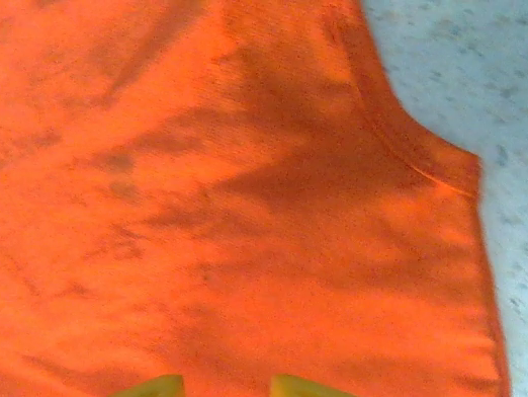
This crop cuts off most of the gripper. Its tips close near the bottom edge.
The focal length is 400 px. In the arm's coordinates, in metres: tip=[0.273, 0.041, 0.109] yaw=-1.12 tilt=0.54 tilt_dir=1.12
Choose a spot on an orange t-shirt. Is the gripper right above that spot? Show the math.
Orange t-shirt: pixel (195, 189)
Going straight down, the gripper lands at: (299, 313)
Error right in the picture ≈ -0.051 m
Error up in the picture ≈ 0.059 m
Picture right, in the arm's axes = (cos(yaw), sin(yaw)) = (cos(-1.12), sin(-1.12)) = (0.436, -0.900)
Picture up, in the arm's axes = (-sin(yaw), cos(yaw)) = (0.900, 0.436)
Move = error right × picture right + error up × picture up = -0.051 × (0.436, -0.900) + 0.059 × (0.900, 0.436) = (0.031, 0.072) m
New position = tip + move = (0.273, 0.041) + (0.031, 0.072) = (0.304, 0.113) m
Distance to move = √(0.031² + 0.072²) = 0.078 m
Lined up (within 0.02 m)? 0.078 ≥ 0.02, so no
